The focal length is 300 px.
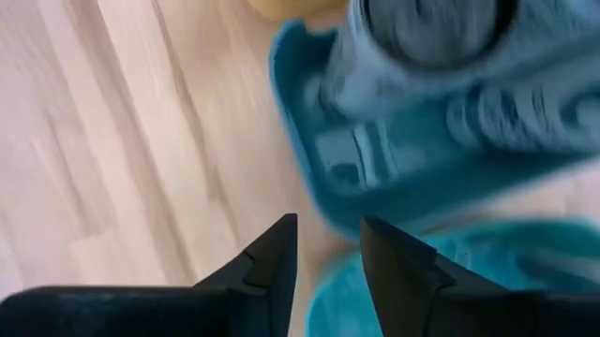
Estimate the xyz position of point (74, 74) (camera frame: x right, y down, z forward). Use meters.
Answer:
(-0.188, -0.080, 0.250)

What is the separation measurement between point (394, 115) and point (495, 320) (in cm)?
22.9

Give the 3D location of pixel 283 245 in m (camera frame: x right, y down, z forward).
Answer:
(-0.004, 0.019, 0.077)

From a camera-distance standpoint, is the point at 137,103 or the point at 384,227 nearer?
the point at 384,227

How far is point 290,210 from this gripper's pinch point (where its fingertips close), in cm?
15.3

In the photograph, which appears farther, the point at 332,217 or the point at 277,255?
the point at 332,217

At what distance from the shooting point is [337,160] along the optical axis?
256 mm

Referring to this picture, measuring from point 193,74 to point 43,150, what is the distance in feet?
0.461

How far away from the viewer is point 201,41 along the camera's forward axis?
25.2 cm

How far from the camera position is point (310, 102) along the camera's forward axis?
0.828 ft

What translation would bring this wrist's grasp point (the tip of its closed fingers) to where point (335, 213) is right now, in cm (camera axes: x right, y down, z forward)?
(1.3, 1.1, 9.8)

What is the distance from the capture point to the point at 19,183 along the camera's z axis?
0.252m

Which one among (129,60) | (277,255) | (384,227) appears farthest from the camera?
(129,60)

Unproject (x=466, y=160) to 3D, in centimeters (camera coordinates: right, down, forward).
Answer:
(13.7, -0.8, 25.0)

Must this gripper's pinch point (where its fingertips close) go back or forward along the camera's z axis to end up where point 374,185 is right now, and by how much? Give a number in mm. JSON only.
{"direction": "forward", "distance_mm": 148}

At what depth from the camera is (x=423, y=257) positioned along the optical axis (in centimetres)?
7.1

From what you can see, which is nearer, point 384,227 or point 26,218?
point 384,227

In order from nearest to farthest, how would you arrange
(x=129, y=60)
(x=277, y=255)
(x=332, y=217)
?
(x=277, y=255) < (x=332, y=217) < (x=129, y=60)

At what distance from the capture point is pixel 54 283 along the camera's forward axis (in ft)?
0.840

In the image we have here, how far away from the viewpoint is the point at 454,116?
24.2 cm

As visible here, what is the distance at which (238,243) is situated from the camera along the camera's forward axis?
26.0 cm

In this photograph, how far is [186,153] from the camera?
25.6 cm

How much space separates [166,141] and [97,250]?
0.362 feet

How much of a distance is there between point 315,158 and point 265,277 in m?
0.198

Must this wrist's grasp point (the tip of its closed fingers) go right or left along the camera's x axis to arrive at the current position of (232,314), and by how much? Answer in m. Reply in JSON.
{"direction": "left", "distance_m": 0.019}

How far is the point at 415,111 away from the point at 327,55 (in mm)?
88

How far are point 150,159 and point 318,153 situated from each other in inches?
5.55
